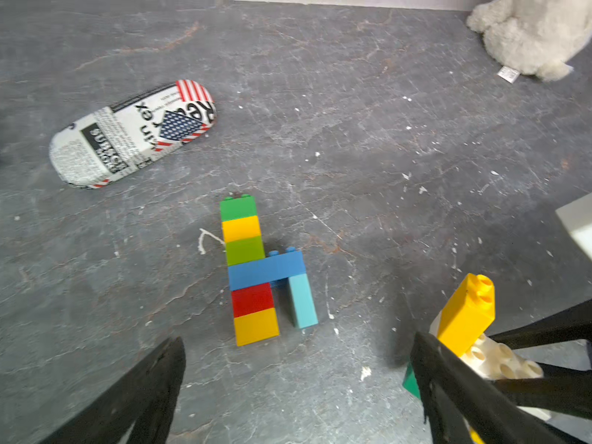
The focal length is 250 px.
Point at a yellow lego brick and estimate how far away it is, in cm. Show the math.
Location: (256, 326)
Endpoints: (235, 332), (277, 321)
Apparent span = √((277 − 235)² + (332 − 321)²) = 43 px
True span ≈ 3.2 cm
Depth = focal length × true span / apparent span = 250 × 3.2 / 43 = 18.6 cm
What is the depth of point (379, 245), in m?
0.26
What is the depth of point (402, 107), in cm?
35.1
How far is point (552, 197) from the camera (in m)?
0.32
